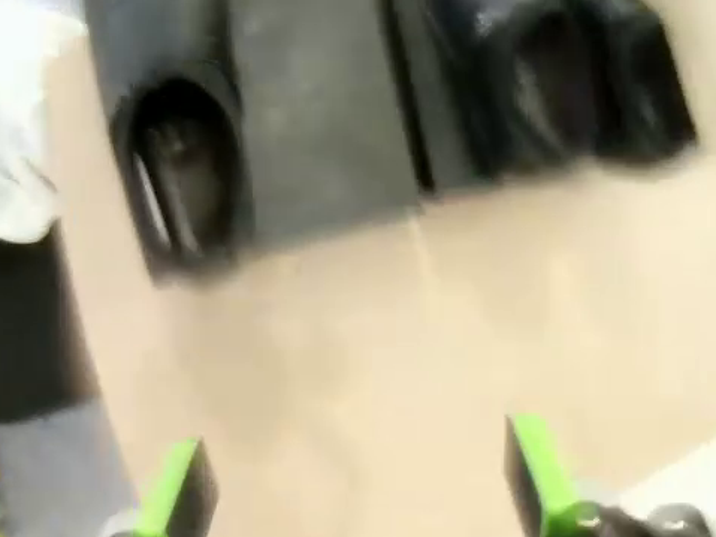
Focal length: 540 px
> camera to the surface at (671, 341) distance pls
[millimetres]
505 millimetres
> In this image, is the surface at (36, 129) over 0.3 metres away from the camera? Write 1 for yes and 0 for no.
1
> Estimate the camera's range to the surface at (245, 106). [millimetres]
371 millimetres
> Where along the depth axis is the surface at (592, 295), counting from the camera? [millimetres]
493 millimetres
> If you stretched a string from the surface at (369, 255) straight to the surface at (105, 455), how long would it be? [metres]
1.139 metres
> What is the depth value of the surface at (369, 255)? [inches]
18.3 inches
